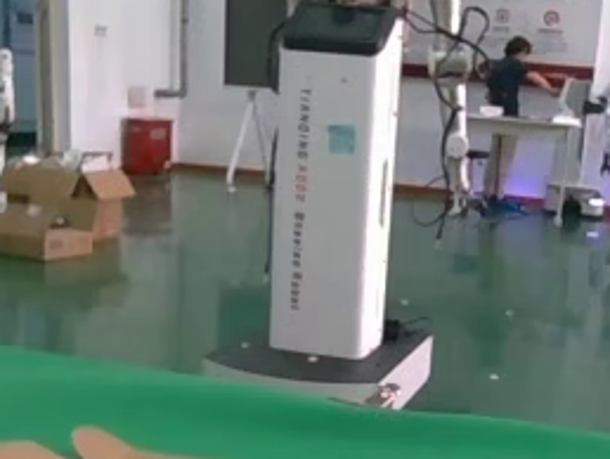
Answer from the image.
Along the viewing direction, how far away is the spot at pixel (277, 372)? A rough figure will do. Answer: 255 cm
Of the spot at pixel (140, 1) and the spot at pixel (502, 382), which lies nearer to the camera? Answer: The spot at pixel (502, 382)
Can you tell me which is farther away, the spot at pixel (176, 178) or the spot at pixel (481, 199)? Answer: The spot at pixel (176, 178)
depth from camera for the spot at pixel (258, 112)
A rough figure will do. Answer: 715 cm
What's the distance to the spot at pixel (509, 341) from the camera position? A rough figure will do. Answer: 377 cm
